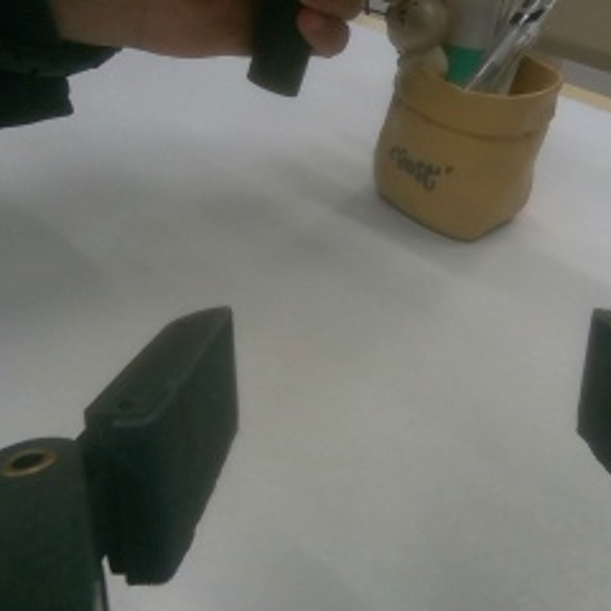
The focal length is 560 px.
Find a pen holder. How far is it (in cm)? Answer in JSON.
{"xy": [462, 136], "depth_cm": 25.0}
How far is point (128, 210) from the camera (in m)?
0.284
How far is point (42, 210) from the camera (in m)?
0.276
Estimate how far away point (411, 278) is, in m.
0.262
